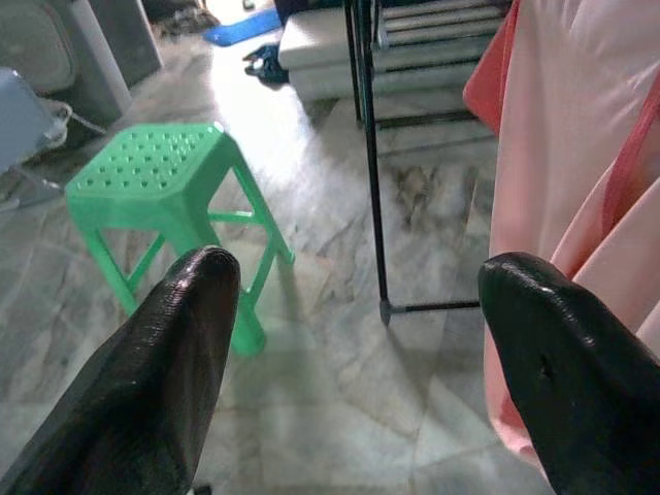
[request] Looking at this photo, what's the depth of the point at (303, 198)? (in mm)
[reply] 1212
[request] Quick one: depth of the point at (381, 437)? (in mm)
[reply] 741
[request] Report the depth difference of the point at (345, 177) with respect to the point at (274, 326). (in mm)
[reply] 324
[request] What distance separates the point at (308, 318) from the camera? (in mm)
[reply] 927
[request] i need the depth for the point at (276, 253)
(in mm)
[reply] 1052
[request] For this image, is the point at (431, 454) less than 500 mm away from the camera? Yes or no?
[reply] No.
[request] Tell me how far it is between the point at (345, 177) and the point at (276, 253). (in mm)
[reply] 348
